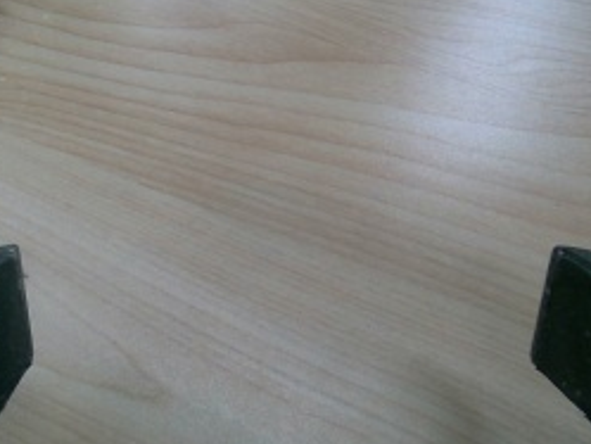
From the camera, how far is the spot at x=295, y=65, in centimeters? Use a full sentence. The camera is separated from the spot at x=295, y=65 by 17.5 cm.
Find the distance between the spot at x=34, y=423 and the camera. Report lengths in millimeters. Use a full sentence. The spot at x=34, y=423 sits 98 mm from the camera.
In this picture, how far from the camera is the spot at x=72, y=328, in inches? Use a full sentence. The spot at x=72, y=328 has a depth from the camera of 4.4 in.
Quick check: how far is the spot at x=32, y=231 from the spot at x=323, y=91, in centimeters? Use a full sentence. Going straight from the spot at x=32, y=231 to the spot at x=323, y=91 covers 9.8 cm.
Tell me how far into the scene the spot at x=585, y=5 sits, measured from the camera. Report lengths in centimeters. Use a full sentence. Seen from the camera, the spot at x=585, y=5 lies at a depth of 21.0 cm.
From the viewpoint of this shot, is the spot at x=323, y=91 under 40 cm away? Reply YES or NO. YES
